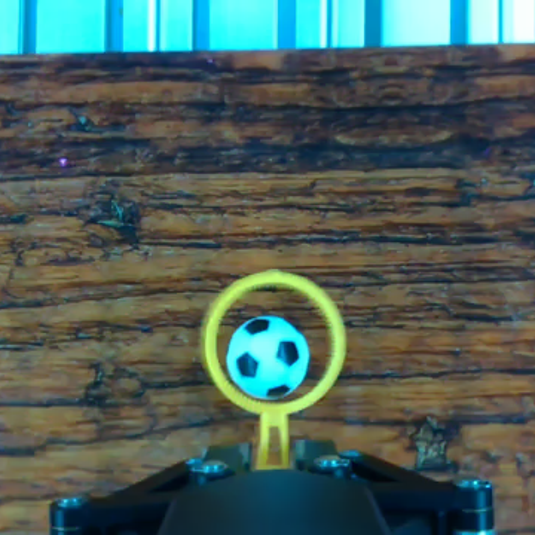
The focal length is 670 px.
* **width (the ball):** 3.5 centimeters.
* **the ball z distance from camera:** 27.3 centimeters.
